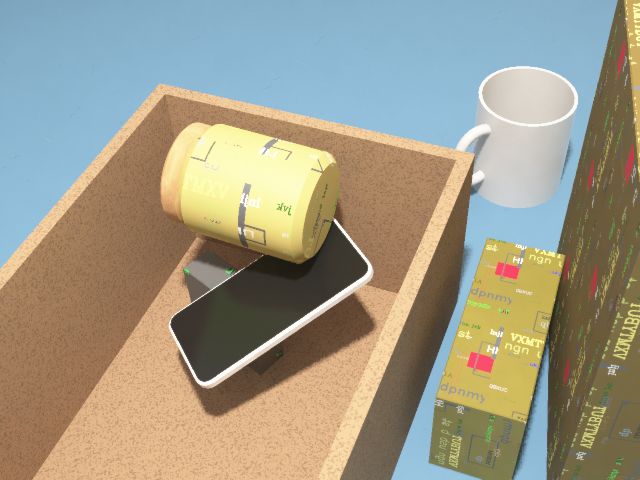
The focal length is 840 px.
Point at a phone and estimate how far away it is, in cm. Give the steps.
Pixel: (265, 306)
Edge pixels: (184, 357), (354, 243)
Size in the image = √((354 - 184)² + (357 - 243)²) = 205 px
Real size ≈ 15.0 cm
Depth = focal length · real size / size in the image = 840 · 15.0 / 205 = 61.5 cm
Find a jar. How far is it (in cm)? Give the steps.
Pixel: (251, 190)
Edge pixels: (165, 162), (333, 214)
Size in the image = √((333 - 165)² + (214 - 162)²) = 176 px
Real size ≈ 12.8 cm
Depth = focal length · real size / size in the image = 840 · 12.8 / 176 = 61.1 cm
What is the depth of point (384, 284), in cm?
73.2
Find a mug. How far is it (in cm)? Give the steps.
Pixel: (521, 149)
Edge pixels: (498, 204), (529, 67)
Size in the image = √((529 - 498)² + (204 - 67)²) = 140 px
Real size ≈ 13.1 cm
Depth = focal length · real size / size in the image = 840 · 13.1 / 140 = 78.6 cm
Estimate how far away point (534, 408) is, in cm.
65.4
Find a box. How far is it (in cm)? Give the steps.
Pixel: (495, 361)
Edge pixels: (464, 473), (521, 245)
Size in the image = √((521 - 464)² + (473 - 245)²) = 235 px
Real size ≈ 17.6 cm
Depth = focal length · real size / size in the image = 840 · 17.6 / 235 = 62.9 cm
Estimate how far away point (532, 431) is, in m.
0.640
